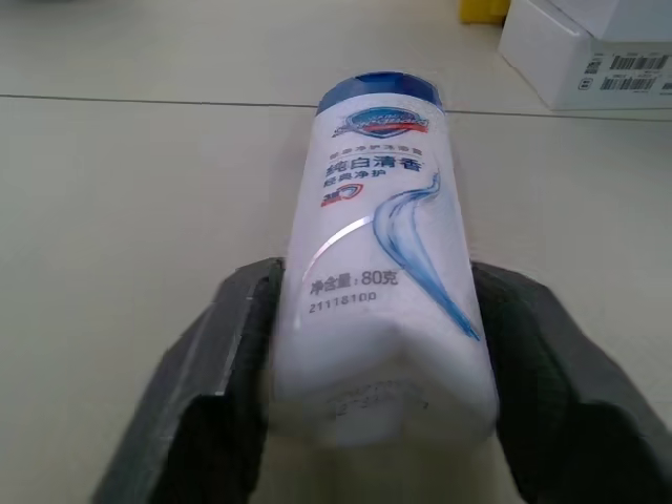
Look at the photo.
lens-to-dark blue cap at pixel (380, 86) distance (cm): 13.3
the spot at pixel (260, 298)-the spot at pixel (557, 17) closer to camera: spot at pixel (260, 298)
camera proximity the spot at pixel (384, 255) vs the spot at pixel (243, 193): spot at pixel (384, 255)
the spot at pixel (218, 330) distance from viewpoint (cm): 6.9
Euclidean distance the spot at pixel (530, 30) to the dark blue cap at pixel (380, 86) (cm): 11.8
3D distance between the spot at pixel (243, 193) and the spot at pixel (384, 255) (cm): 8.2
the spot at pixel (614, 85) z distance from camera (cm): 18.8
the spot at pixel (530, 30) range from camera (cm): 19.9
